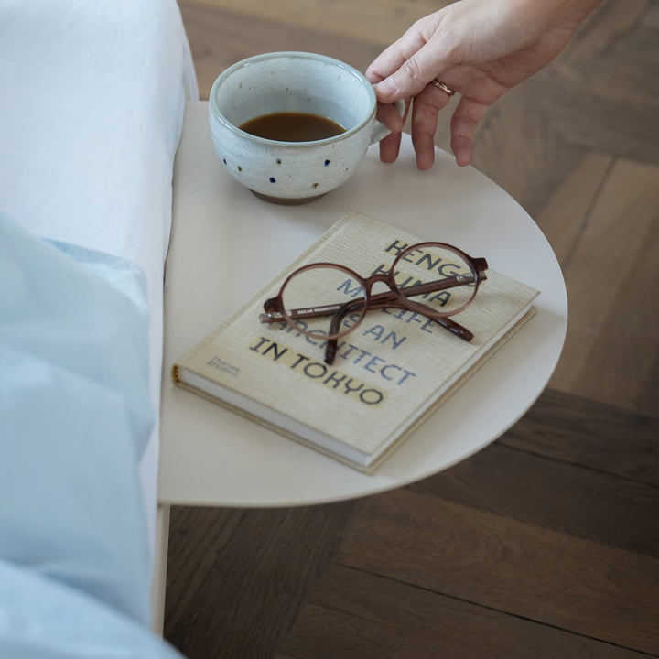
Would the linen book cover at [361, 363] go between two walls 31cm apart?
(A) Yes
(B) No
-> A
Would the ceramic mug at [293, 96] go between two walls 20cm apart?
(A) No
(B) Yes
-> B
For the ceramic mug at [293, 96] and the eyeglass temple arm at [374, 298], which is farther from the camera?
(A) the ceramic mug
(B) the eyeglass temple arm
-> A
